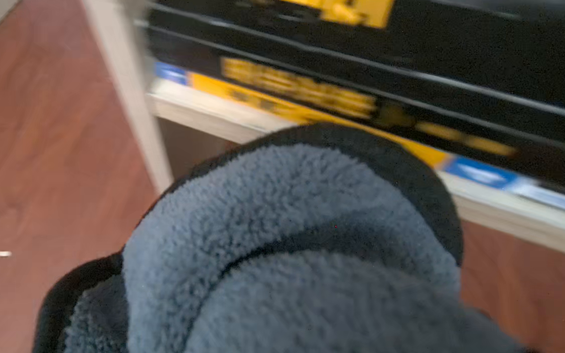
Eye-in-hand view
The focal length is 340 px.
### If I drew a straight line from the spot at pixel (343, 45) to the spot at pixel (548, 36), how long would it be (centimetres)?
4.9 cm

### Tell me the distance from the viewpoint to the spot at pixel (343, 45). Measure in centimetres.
9.0 cm

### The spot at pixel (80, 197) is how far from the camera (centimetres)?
21.1 cm

